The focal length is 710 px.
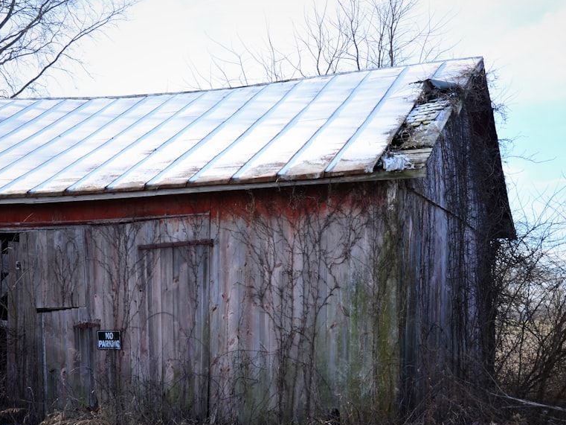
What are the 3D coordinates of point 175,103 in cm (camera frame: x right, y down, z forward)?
(-173, -175, 1140)

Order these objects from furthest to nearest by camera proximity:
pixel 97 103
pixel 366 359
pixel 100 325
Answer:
pixel 97 103, pixel 100 325, pixel 366 359

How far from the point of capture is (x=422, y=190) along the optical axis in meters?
7.90

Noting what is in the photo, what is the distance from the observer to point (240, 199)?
7783mm

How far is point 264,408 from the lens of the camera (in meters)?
7.48

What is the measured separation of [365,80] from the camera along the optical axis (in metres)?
10.5

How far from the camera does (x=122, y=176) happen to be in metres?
8.25

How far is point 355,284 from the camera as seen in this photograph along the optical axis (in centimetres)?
721

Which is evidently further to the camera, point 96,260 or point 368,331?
point 96,260

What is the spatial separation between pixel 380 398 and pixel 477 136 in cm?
455

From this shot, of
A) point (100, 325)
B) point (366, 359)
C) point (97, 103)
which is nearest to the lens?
point (366, 359)

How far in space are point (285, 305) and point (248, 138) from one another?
2.34 meters

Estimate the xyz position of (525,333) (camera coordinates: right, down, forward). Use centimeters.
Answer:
(300, 149, 882)

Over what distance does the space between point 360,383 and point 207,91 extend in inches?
250

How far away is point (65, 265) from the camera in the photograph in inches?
341

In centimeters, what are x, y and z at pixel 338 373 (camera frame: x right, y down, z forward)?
(56, 163, 719)

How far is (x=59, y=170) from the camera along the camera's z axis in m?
8.96

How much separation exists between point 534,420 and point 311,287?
271cm

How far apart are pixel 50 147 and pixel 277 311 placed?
15.3 ft

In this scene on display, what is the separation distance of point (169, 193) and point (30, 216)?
2.26 m

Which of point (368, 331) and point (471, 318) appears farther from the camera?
point (471, 318)

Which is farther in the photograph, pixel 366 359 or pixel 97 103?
pixel 97 103

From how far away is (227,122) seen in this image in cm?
971
